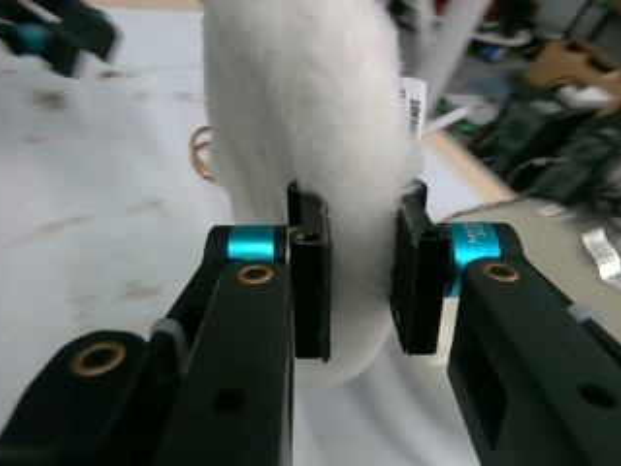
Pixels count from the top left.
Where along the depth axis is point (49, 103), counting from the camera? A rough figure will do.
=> About 0.36 metres.
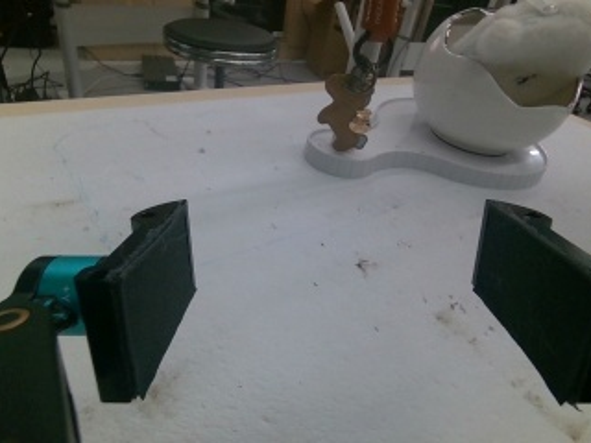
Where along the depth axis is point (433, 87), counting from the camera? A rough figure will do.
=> About 0.33 metres.
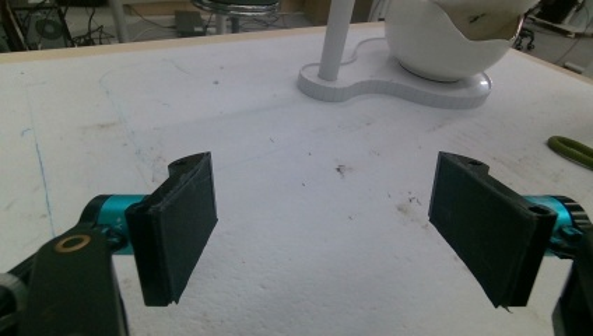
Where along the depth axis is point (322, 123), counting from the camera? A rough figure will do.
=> About 0.27 metres.
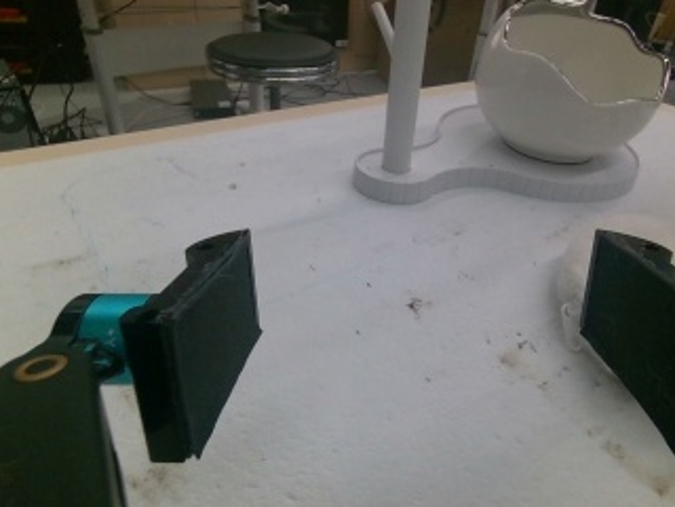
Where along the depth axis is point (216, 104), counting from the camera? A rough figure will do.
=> About 2.08 metres.
